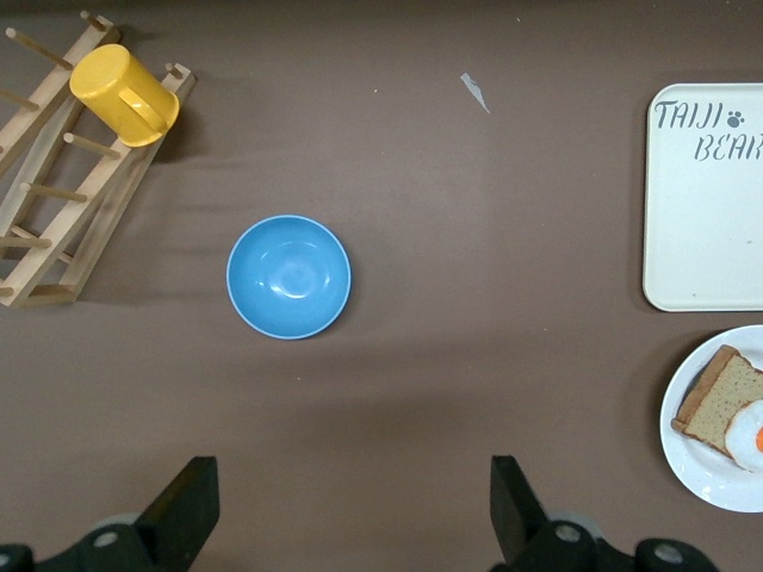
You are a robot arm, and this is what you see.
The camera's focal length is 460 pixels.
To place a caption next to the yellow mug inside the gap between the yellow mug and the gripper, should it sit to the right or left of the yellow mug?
Right
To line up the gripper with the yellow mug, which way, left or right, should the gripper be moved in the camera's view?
Left
